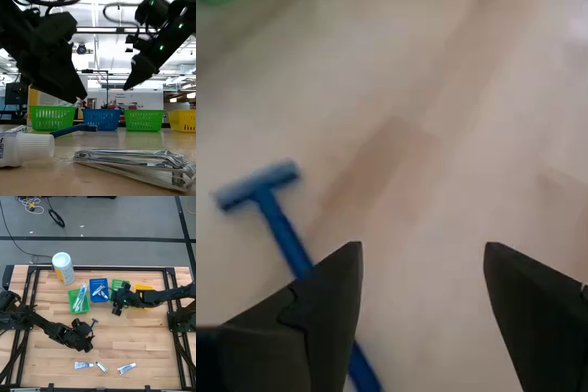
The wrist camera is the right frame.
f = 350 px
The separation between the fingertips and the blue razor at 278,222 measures 8 centimeters.
